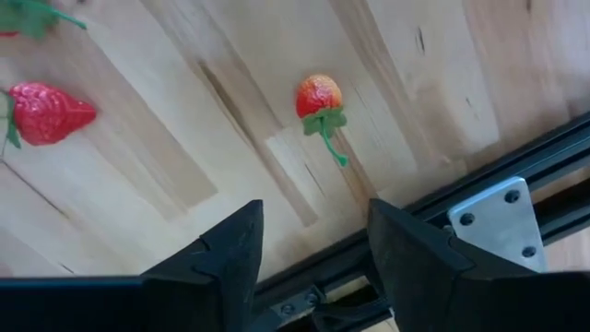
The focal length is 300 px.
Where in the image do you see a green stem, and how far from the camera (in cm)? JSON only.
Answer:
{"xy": [328, 142], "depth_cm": 18.5}

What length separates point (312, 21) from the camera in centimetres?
15.8

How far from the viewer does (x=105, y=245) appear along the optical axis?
0.685ft

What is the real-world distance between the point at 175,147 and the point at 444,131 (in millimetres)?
168

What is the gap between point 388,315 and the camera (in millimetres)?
222

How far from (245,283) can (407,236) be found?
0.04 metres

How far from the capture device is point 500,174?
0.19 m

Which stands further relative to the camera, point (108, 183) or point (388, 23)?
point (108, 183)

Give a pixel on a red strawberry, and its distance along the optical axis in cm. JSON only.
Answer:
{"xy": [51, 110], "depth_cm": 14.6}

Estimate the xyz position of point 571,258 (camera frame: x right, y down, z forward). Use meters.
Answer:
(0.223, 0.075, 0.239)

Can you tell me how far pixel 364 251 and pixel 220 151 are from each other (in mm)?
117

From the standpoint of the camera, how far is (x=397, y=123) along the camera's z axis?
18.6 cm

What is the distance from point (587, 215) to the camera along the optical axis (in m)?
0.20

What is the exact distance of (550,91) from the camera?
0.604ft

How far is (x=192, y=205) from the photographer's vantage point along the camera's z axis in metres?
0.20

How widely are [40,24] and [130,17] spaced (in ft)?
0.13

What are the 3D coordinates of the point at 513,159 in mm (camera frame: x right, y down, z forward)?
(144, -4, 194)

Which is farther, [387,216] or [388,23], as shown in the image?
[388,23]
